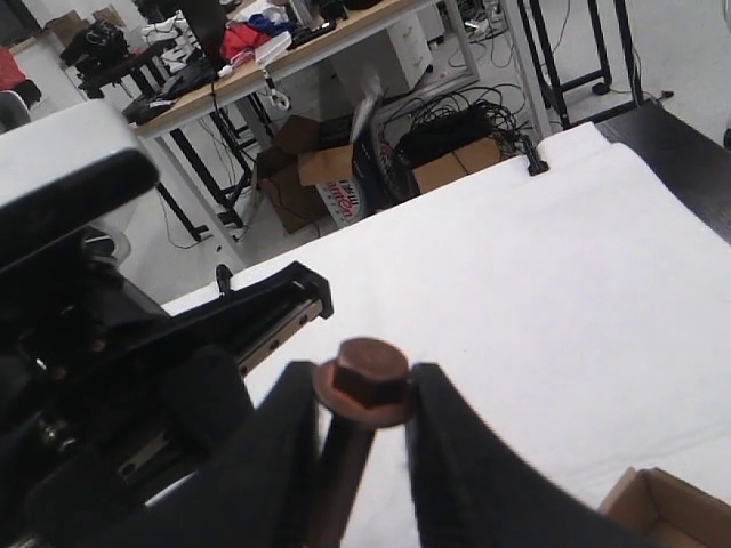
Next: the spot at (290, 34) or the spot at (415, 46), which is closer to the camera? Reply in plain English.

It's the spot at (290, 34).

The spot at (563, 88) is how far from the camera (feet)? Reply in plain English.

Maybe 7.6 ft.

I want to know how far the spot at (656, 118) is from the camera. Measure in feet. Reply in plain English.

Approximately 2.0 ft.

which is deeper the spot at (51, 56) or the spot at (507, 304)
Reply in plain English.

It would be the spot at (51, 56).

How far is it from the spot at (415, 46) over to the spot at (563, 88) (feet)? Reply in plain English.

They're about 3.8 ft apart.

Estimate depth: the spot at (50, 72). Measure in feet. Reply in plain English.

It's 11.8 ft away.

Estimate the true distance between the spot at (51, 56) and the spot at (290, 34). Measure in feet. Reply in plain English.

Around 9.1 ft, point to point.

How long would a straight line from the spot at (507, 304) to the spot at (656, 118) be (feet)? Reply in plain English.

Roughly 1.0 ft.

